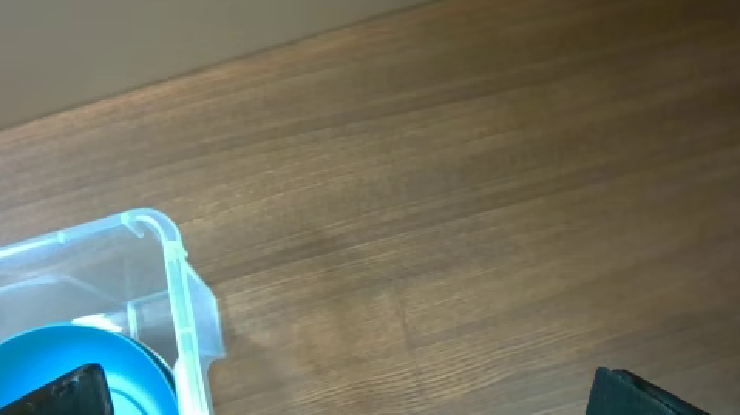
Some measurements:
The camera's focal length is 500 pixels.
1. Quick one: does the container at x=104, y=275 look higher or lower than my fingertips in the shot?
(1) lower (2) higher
(2)
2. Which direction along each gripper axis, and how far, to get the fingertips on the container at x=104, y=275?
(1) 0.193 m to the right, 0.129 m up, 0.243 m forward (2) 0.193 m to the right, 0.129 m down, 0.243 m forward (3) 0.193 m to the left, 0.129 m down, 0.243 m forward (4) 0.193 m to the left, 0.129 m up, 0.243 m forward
(3)
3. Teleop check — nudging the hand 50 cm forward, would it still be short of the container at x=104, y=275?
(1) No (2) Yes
(1)
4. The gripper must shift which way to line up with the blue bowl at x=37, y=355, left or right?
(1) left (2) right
(1)
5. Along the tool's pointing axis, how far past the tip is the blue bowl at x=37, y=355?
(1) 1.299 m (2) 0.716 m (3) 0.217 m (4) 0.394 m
(3)
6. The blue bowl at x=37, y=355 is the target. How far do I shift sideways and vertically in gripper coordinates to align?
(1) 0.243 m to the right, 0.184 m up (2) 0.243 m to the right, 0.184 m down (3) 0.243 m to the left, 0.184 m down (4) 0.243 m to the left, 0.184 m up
(3)
